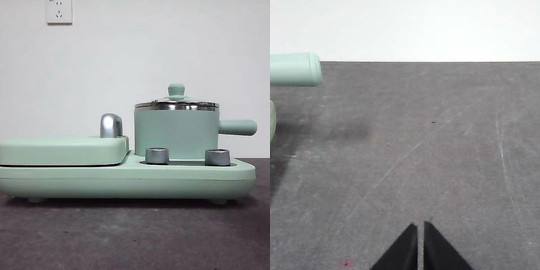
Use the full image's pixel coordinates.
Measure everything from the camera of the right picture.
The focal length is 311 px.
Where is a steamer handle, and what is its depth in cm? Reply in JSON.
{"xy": [275, 68], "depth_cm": 28.8}
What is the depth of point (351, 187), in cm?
32.7
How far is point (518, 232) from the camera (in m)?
0.281
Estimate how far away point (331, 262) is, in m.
0.249
